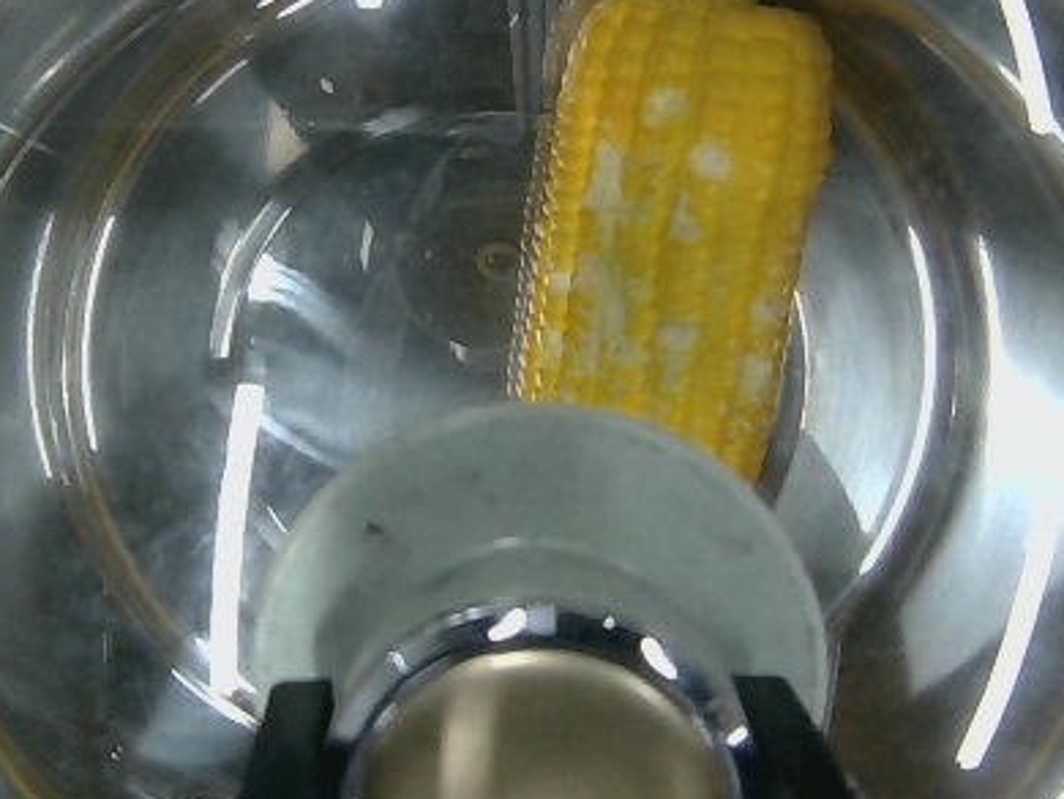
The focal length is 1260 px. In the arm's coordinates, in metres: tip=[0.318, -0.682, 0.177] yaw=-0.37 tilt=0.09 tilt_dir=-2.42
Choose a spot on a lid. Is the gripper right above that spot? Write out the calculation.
Lid: pixel (145, 224)
Where the gripper would land: (530, 757)
Error right in the picture: about -0.077 m
Error up in the picture: about 0.055 m
Picture right, in the arm's axes = (cos(yaw), sin(yaw)) = (cos(-0.37), sin(-0.37)) = (0.932, -0.362)
Picture up, in the arm's axes = (-sin(yaw), cos(yaw)) = (0.362, 0.932)
Move = error right * picture right + error up * picture up = -0.077 * (0.932, -0.362) + 0.055 * (0.362, 0.932) = (-0.052, 0.079) m
Goal = tip + move = (0.318, -0.682) + (-0.052, 0.079) = (0.266, -0.603) m
Distance to move = sqrt((-0.052)^2 + 0.079^2) = 0.095 m
Lined up (within 0.02 m)? 0.095 >= 0.02, so no
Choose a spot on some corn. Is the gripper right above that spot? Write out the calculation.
Corn: pixel (680, 170)
Where the gripper would land: (530, 757)
Error right in the picture: about 0.029 m
Error up in the picture: about 0.068 m
Picture right, in the arm's axes = (cos(yaw), sin(yaw)) = (cos(-0.37), sin(-0.37)) = (0.932, -0.362)
Picture up, in the arm's axes = (-sin(yaw), cos(yaw)) = (0.362, 0.932)
Move = error right * picture right + error up * picture up = 0.029 * (0.932, -0.362) + 0.068 * (0.362, 0.932) = (0.052, 0.053) m
Goal = tip + move = (0.318, -0.682) + (0.052, 0.053) = (0.370, -0.629) m
Distance to move = sqrt(0.052^2 + 0.053^2) = 0.074 m
Lined up (within 0.02 m)? 0.074 >= 0.02, so no
